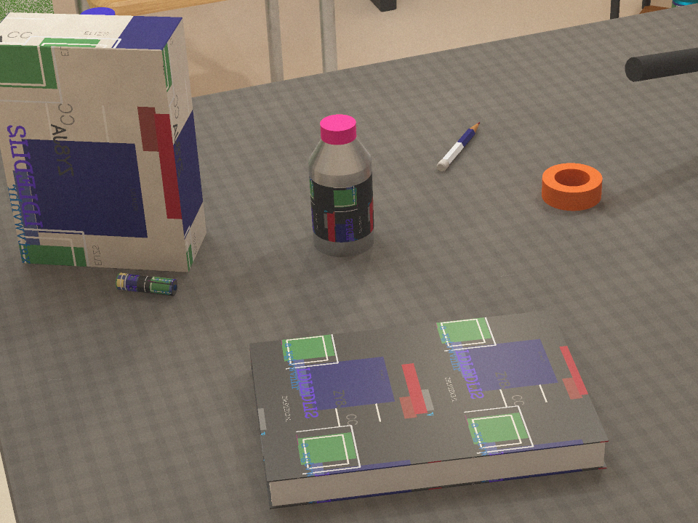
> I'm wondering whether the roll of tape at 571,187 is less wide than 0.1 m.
Yes.
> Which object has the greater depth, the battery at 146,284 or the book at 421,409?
The battery.
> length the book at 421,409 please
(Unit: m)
0.24 m.
